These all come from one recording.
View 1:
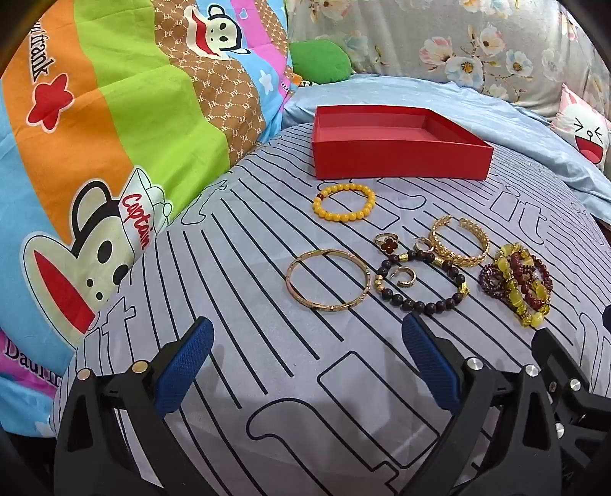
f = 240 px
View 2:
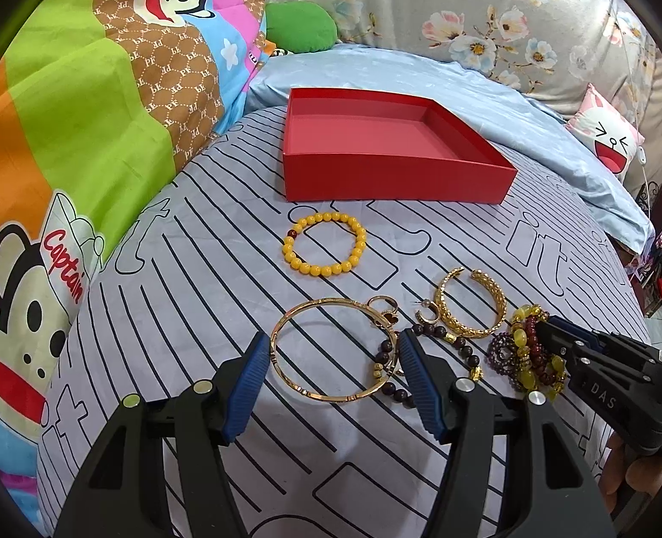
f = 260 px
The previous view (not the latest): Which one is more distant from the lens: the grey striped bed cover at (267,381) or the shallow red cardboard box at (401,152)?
The shallow red cardboard box

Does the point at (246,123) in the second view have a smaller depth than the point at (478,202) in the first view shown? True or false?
False

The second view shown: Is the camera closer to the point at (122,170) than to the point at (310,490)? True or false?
False

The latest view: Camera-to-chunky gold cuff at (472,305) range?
Roughly 173 mm

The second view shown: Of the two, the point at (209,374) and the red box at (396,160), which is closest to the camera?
The point at (209,374)

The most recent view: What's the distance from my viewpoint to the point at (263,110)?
Roughly 388 mm

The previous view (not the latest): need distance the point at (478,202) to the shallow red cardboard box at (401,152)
Roughly 108 mm

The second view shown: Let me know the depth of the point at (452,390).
Roughly 71 mm

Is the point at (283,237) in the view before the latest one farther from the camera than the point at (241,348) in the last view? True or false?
True

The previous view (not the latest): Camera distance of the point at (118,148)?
Roughly 205 mm

